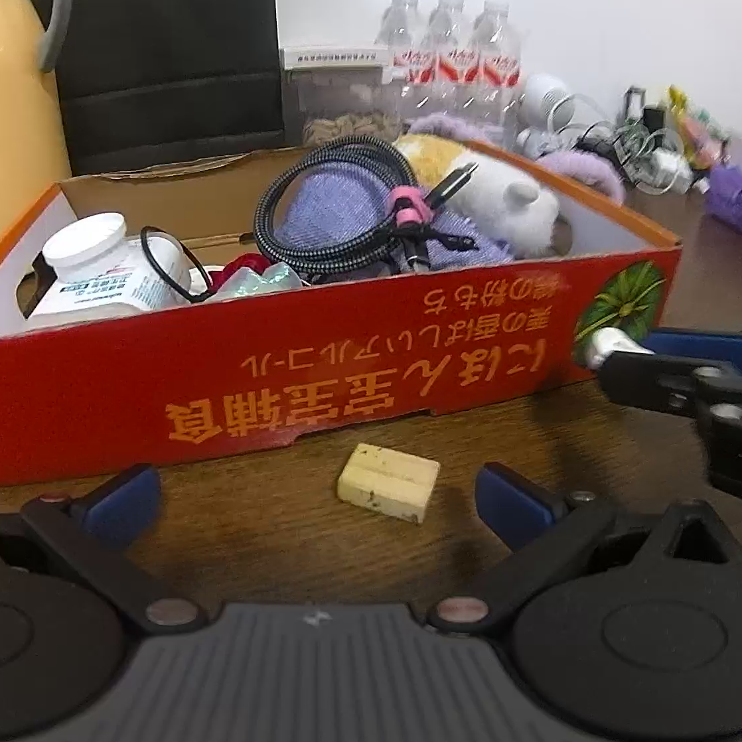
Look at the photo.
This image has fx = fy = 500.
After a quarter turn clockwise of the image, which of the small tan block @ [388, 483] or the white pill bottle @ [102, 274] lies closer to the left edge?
The small tan block

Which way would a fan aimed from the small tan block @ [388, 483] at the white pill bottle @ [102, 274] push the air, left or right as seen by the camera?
Left

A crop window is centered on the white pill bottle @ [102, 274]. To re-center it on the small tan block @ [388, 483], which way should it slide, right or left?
Right

